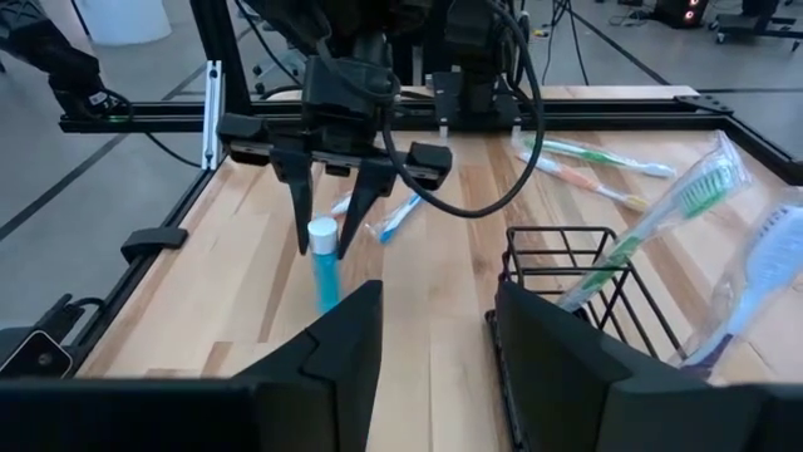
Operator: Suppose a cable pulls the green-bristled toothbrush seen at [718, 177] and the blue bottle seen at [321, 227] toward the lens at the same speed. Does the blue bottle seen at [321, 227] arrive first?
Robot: no
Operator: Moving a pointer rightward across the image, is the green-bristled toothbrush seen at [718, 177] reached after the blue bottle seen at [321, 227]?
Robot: yes
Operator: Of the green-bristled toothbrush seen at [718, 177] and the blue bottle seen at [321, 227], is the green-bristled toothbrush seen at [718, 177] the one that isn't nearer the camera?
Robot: no
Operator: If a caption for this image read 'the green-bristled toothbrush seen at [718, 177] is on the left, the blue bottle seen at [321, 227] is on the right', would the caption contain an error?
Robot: yes
